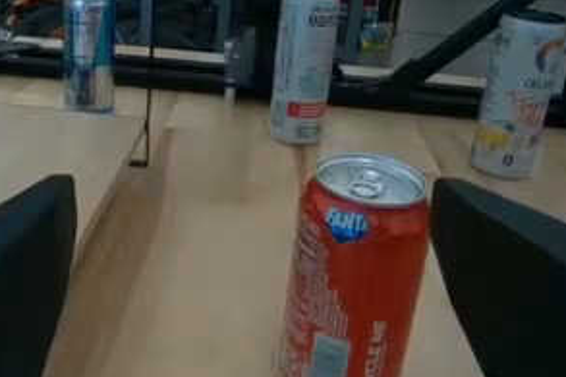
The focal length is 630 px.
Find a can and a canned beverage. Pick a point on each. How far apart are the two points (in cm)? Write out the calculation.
Can: at (360, 232), depth ≈ 28.2 cm
Canned beverage: at (85, 2), depth ≈ 62.9 cm
Offset across the image ≈ 25.1 cm
Depth offset = 62.9 - 28.2 = 34.7 cm
Distance = √(offset across the image² + depth offset²) = √(25.1² + 34.7²) = 42.8 cm
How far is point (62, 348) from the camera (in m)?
0.36
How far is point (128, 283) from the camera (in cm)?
41.6
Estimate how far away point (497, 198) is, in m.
0.10
